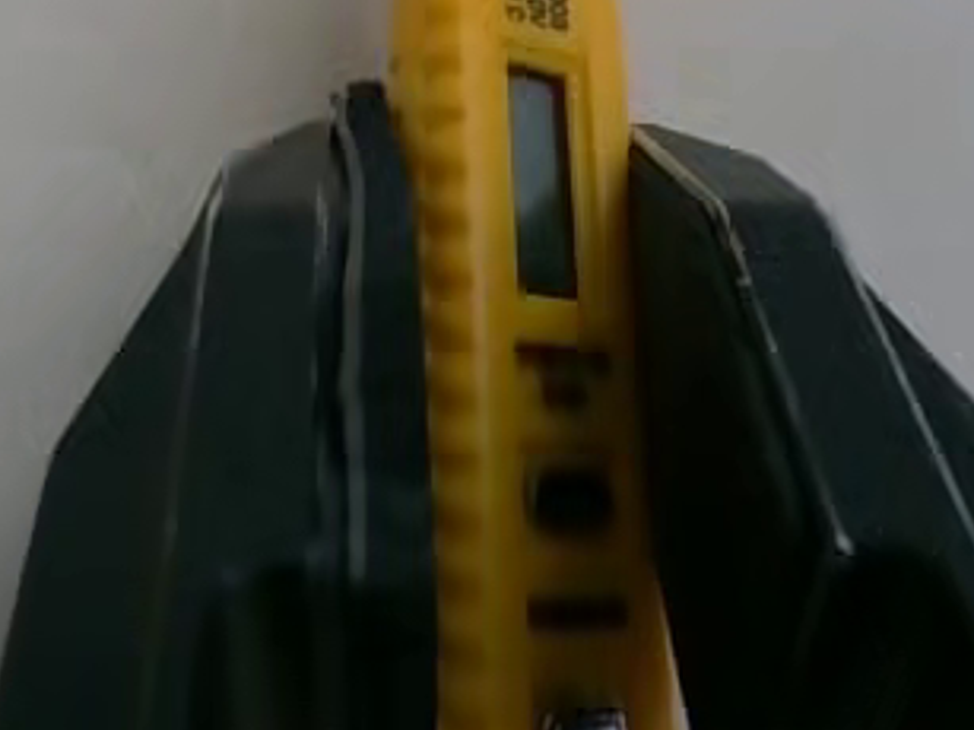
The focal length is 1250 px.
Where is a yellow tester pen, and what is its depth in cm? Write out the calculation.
Position in the image: (506, 71)
Edge pixels: (406, 167), (628, 153)
Span in the image = √((628 − 406)² + (167 − 153)²) = 222 px
True span ≈ 1.5 cm
Distance = focal length × true span ÷ span in the image = 1250 × 1.5 ÷ 222 = 8.4 cm
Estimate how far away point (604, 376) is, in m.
0.078
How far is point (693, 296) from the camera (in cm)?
7.1
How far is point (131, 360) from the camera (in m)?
0.064
